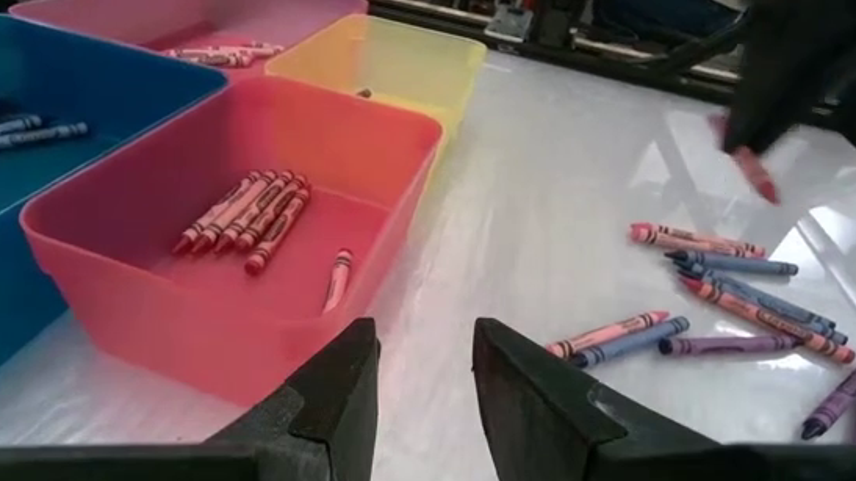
From the camera's spot, on which side of the pink crayon seen at (570, 345) should I tell someone to look for the purple crayon seen at (823, 415), left or right? -> Right.
Turn this picture upside down. Is the purple crayon seen at (823, 415) then on the right or left of the pink crayon seen at (570, 345)? -> Left.
Should a rope on the pink tray seen at (222, 328) be pulled leftwards to centre it in the frame? -> No.
